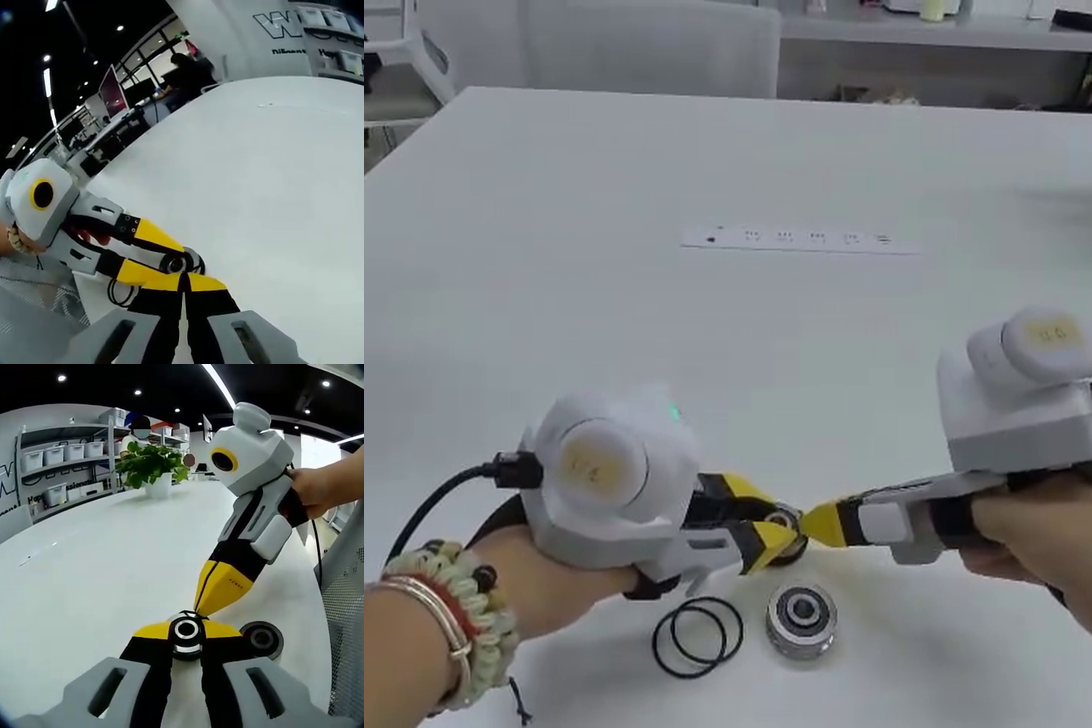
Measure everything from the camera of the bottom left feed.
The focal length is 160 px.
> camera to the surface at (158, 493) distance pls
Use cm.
75.4 cm
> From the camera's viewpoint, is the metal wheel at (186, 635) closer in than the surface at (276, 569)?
yes
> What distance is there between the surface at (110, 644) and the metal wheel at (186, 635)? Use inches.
3.0 in
